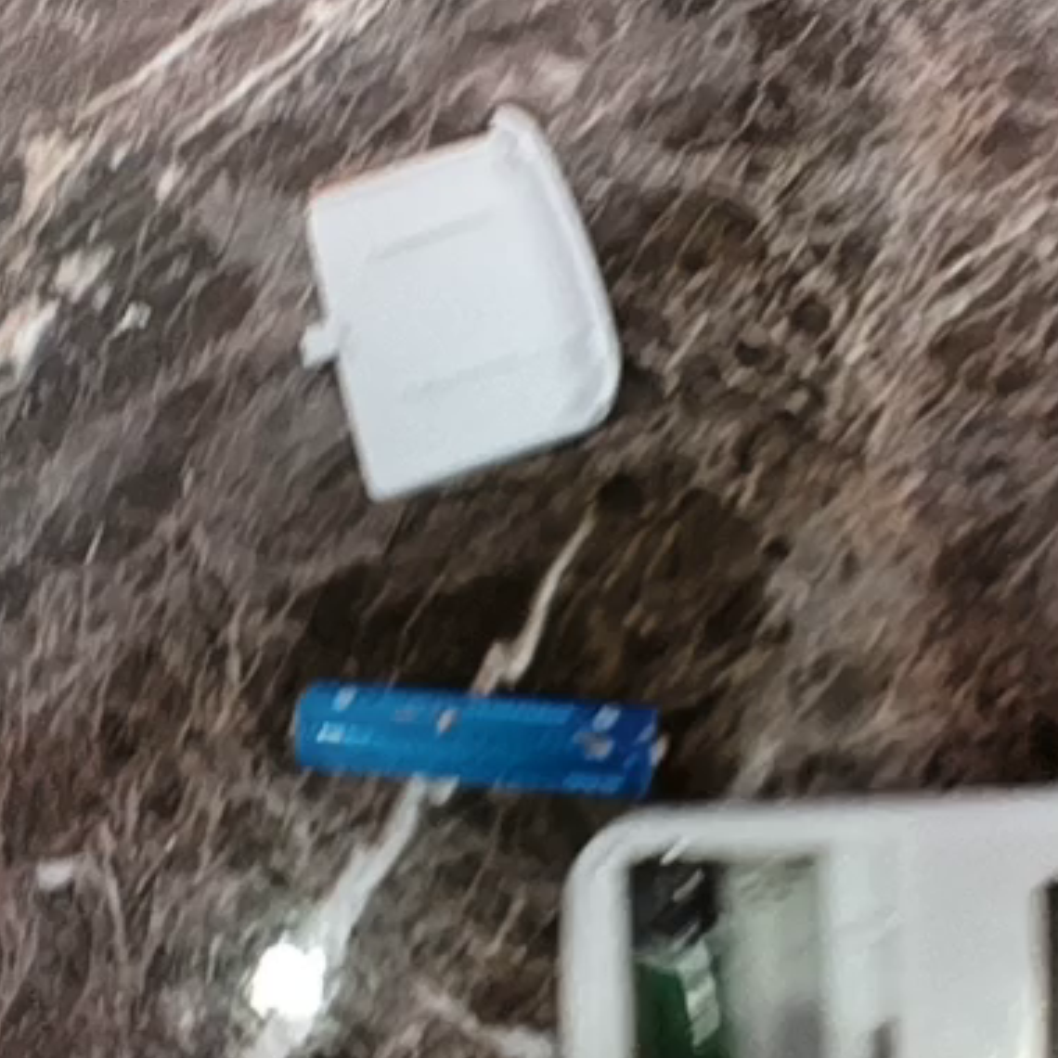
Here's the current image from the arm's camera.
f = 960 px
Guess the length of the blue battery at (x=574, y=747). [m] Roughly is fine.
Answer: around 0.04 m
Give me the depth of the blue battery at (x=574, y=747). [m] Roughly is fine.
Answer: around 0.11 m
